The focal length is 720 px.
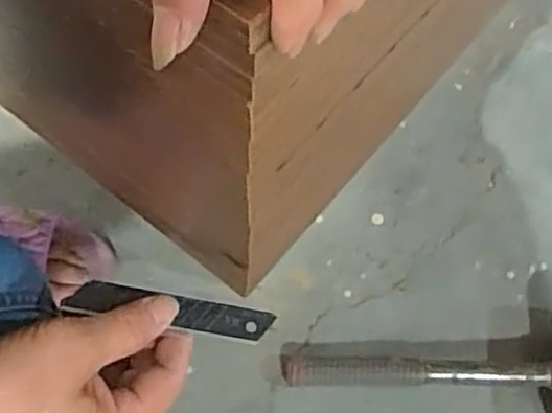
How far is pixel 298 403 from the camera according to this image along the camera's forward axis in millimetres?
592

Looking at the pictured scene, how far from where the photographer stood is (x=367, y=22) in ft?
1.05

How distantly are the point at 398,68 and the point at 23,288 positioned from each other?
0.801 feet

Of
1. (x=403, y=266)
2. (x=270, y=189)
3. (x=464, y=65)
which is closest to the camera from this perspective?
(x=270, y=189)

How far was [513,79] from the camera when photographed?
75.0cm

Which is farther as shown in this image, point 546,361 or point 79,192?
point 79,192

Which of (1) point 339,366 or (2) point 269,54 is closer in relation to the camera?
(2) point 269,54

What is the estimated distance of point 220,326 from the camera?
0.36 m

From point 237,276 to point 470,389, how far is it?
0.872ft

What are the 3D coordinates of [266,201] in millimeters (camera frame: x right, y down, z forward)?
(-5, -3, 368)

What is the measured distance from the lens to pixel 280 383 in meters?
0.60

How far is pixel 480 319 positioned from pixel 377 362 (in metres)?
0.11

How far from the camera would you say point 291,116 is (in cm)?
31.9

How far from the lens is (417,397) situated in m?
0.59

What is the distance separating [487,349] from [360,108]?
30.4cm

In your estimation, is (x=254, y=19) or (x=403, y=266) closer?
(x=254, y=19)

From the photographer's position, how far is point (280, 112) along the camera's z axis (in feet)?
0.98

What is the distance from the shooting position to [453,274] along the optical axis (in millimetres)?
649

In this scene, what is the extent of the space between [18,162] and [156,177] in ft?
0.99

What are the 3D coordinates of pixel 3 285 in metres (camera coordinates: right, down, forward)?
(-0.134, 0.039, 0.359)

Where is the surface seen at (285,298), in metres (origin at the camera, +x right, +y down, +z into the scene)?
(0.009, 0.081, 0.637)

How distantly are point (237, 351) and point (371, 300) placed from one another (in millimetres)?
126

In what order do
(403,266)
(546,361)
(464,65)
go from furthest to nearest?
(464,65) > (403,266) > (546,361)
